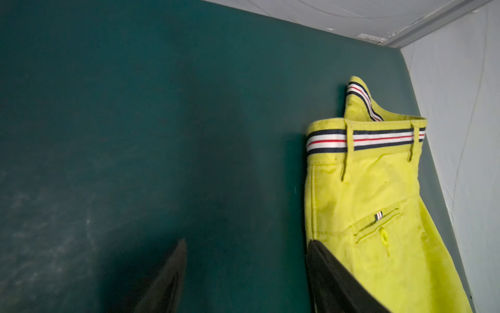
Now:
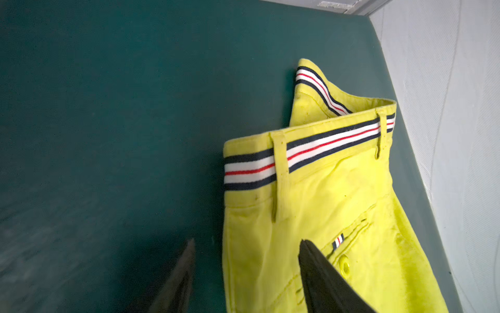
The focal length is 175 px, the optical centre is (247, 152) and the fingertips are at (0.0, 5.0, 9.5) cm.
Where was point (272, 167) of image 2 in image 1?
[345, 142]
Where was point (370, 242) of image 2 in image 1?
[402, 228]
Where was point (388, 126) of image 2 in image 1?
[420, 136]
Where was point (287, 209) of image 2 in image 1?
[349, 175]
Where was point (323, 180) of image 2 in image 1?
[370, 165]
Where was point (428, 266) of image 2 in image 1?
[451, 262]
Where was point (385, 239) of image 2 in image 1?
[412, 233]
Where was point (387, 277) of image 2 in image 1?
[414, 264]
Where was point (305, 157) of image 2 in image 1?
[361, 143]
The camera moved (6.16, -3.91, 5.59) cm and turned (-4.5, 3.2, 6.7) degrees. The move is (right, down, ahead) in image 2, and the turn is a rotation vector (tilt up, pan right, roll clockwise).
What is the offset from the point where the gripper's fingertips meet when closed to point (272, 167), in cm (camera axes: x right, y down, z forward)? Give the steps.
Same point in image 1: (345, 142)
Lens distortion: small
Corrected for the turn = (345, 142) rotated by (4.5, -3.2, -6.7) degrees = (331, 118)
Parallax in x = 331 − 272 = 59 px
Pixels from centre = 331 − 247 = 84 px
Depth = (focal length × move right − pixels from centre × move ahead) / parallax = (175 × 6.16 − 84 × 5.59) / 59 = (1078 − 469.56) / 59 = 608.44 / 59 = 10.3 cm
Right of the camera = (x − centre x) × depth / focal length = (272 − 247) × 10.3 / 175 = 1.5 cm
Down from the camera = (y − centre y) × depth / focal length = (167 − 152) × 10.3 / 175 = 0.9 cm
From the fingertips = (right, down, depth) − fingertips = (1.5, 0.9, 10.3) − (0.0, 5.0, 9.5) = (1.5, -4.1, 0.8) cm
Would the fingertips close on that exact spot? no
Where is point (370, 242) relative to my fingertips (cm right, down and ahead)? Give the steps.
Same point in image 1: (402, 228)
Lens distortion: small
Corrected for the turn = (402, 228) rotated by (4.5, -3.2, -6.7) degrees = (388, 193)
Parallax in y = 193 − 242 = -49 px
Pixels from centre = 193 − 152 = 41 px
Depth = (focal length × move down − pixels from centre × move ahead) / parallax = (175 × (-3.91) − 41 × 5.59) / (-49) = (-684.25 − 229.19) / (-49) = -913.44 / (-49) = 18.6 cm
Right of the camera ≈ 13.1 cm
Down from the camera ≈ 9.0 cm
From the fingertips = (right, down, depth) − fingertips = (13.1, 9.0, 18.6) − (0.0, 5.0, 9.5) = (13.1, 4.0, 9.1) cm
Would the fingertips close on that exact spot? no
